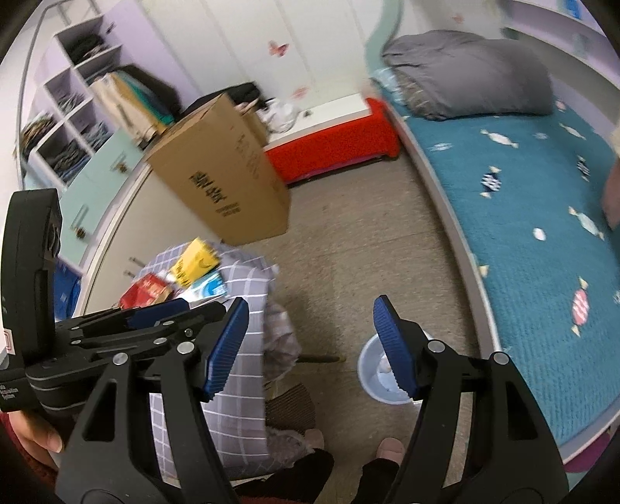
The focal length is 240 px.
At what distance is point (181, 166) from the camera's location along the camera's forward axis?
3.298 ft

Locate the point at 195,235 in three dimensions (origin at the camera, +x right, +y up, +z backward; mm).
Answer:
(-686, 20, -1301)

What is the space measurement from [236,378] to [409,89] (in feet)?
3.838

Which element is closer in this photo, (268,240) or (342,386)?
(342,386)

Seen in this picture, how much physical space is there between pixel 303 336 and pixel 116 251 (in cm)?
92.6

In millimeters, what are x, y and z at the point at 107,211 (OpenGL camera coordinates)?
(-978, 131, -827)

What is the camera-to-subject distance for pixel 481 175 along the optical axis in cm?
64.1

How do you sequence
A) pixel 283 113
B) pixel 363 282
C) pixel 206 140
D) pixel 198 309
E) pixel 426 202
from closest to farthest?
pixel 198 309 → pixel 206 140 → pixel 363 282 → pixel 426 202 → pixel 283 113

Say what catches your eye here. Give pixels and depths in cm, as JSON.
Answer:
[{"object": "bin", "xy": [370, 368], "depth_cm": 71.2}]

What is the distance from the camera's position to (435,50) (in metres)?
0.804

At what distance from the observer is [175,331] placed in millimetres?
106

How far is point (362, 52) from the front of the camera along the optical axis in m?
1.149

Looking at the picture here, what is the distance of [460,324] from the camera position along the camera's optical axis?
0.782 m

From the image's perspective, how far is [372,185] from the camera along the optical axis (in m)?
1.392

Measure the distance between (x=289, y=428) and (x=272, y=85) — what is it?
1792 millimetres

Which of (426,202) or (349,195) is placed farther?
(349,195)

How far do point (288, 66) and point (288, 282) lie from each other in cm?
132.8

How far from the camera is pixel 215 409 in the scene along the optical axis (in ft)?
0.899
